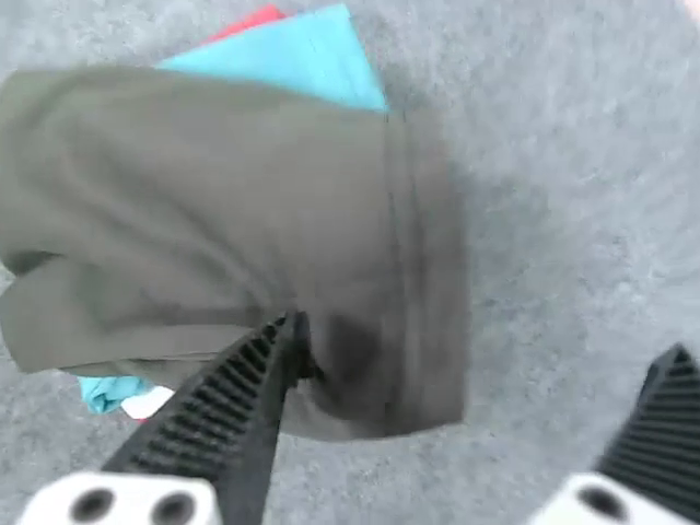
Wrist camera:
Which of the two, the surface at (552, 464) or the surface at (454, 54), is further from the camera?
surface at (454, 54)
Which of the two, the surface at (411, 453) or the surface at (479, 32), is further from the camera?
surface at (479, 32)
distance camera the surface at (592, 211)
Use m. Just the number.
0.265
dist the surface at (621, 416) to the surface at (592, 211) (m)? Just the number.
0.105
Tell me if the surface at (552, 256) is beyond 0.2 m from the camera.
yes
